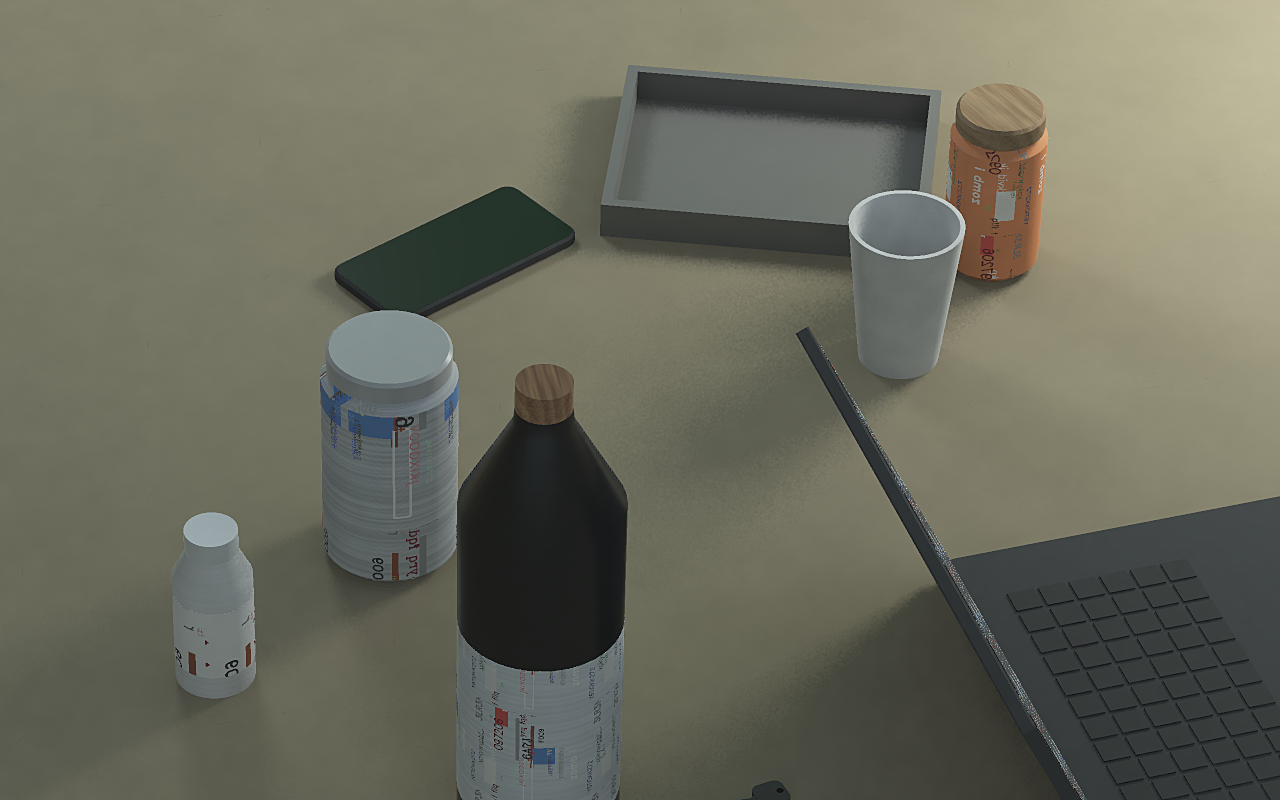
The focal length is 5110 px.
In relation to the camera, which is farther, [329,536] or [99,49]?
[99,49]

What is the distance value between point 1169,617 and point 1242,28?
0.631 m

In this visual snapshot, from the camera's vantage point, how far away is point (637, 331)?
3133 mm

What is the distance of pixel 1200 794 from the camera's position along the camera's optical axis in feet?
9.175

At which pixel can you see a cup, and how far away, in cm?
(903, 279), 304.5 cm

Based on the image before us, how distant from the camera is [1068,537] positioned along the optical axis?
2968 mm

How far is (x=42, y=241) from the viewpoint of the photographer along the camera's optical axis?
3.191 metres

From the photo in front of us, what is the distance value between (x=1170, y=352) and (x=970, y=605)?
1.540 feet

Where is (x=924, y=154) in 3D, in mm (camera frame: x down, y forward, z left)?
(-156, 3246, -181)

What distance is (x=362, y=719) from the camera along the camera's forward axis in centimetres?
284.7

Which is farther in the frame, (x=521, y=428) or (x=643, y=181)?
(x=643, y=181)

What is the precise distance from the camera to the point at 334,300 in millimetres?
3151

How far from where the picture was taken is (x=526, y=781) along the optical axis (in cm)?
269.5

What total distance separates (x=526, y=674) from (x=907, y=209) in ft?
1.831

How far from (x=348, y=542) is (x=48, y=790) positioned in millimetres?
242

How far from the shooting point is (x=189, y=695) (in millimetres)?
2859

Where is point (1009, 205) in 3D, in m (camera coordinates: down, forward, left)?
(-0.120, 3.140, -0.227)
